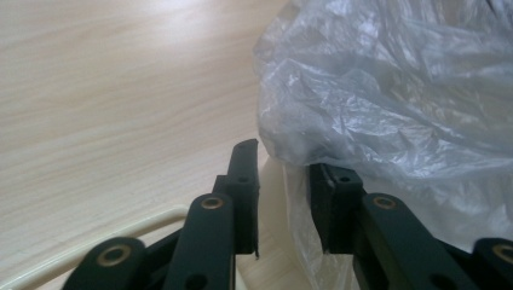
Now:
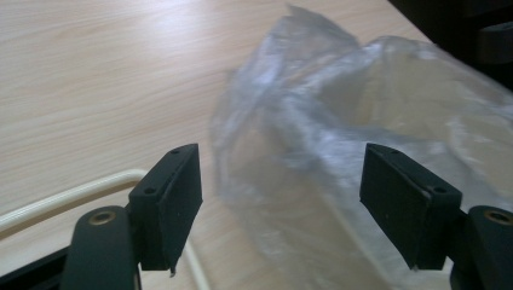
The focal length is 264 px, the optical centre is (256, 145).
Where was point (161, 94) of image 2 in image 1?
[197, 108]
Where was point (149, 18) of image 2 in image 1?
[176, 16]
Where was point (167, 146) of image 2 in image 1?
[211, 172]
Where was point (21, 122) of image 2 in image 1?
[43, 145]
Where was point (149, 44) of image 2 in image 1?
[179, 47]
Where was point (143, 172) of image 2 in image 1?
[185, 206]
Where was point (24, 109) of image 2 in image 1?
[46, 128]
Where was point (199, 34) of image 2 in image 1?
[232, 35]
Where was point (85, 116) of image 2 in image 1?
[115, 136]
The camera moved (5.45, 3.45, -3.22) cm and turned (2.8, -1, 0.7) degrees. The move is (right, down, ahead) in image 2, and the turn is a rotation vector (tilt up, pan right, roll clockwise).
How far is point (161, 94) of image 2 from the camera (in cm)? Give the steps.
In image 1: (197, 108)
Lens distortion: small
Without the rotation = (197, 108) rotated by (-2.8, 1, -0.7) degrees = (202, 122)
Shift in x = 202 − 161 = 41 px
Pixels from centre = 202 − 256 = -54 px
Depth = (focal length × move right − pixels from centre × move ahead) / shift = (264 × 5.45 − (-54) × (-3.22)) / 41 = (1438.8 − 173.88) / 41 = 1264.92 / 41 = 30.9 cm
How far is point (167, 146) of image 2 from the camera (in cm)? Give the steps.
In image 1: (211, 172)
Lens distortion: small
Without the rotation = (211, 172) rotated by (-2.8, 1, -0.7) degrees = (216, 186)
Shift in x = 216 − 167 = 49 px
Pixels from centre = 216 − 256 = -40 px
Depth = (focal length × move right − pixels from centre × move ahead) / shift = (264 × 5.45 − (-40) × (-3.22)) / 49 = (1438.8 − 128.8) / 49 = 1310 / 49 = 26.7 cm
